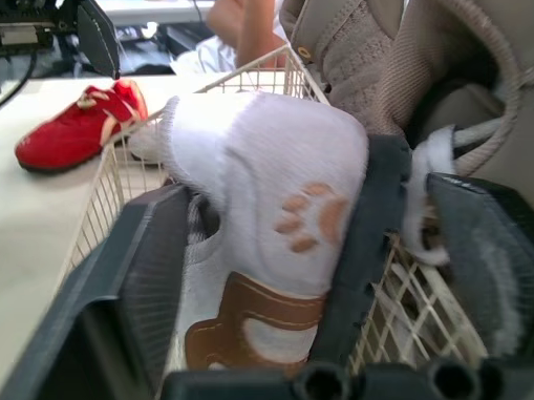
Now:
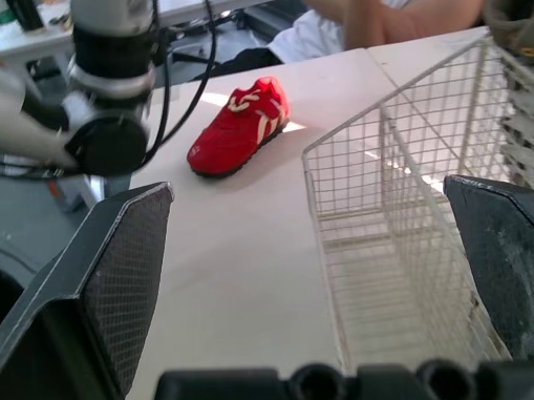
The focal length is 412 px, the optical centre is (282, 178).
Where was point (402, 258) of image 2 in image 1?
hidden
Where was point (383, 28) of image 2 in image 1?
hidden
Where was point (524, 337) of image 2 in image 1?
on the gripper
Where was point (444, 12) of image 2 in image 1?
hidden
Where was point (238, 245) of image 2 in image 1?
[43, 244]
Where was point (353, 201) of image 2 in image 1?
hidden
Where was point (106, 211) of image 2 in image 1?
on the gripper
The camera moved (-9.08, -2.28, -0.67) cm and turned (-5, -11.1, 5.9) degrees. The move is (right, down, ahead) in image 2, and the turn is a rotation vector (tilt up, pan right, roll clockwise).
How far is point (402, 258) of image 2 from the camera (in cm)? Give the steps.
In image 1: hidden, so can't triangulate
Depth by eye ~ 37.4 cm
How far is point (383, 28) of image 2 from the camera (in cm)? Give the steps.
In image 1: hidden, so can't triangulate
Depth by eye ~ 84.7 cm
